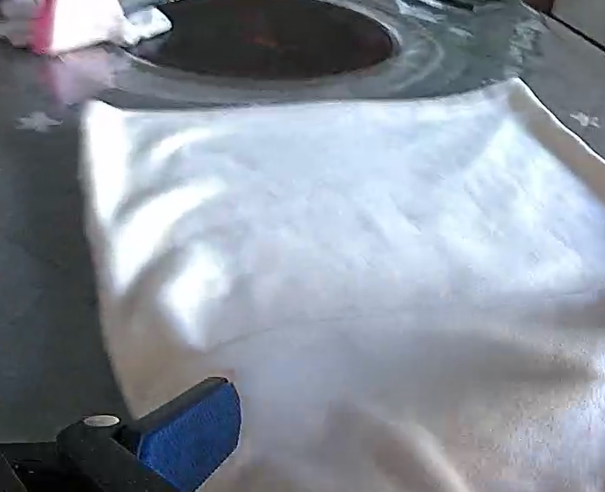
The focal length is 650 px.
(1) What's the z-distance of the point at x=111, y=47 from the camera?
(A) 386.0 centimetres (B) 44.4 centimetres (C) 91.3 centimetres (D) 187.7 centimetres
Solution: (B) 44.4 centimetres
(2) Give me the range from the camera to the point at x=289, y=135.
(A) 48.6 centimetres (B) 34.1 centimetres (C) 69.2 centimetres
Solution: (B) 34.1 centimetres
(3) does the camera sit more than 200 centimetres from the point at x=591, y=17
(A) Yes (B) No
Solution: (A) Yes
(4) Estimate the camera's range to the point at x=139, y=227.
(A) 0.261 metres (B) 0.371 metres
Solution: (A) 0.261 metres
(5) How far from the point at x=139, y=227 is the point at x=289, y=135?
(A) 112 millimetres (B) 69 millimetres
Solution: (A) 112 millimetres
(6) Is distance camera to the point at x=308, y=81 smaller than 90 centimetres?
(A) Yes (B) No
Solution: (A) Yes
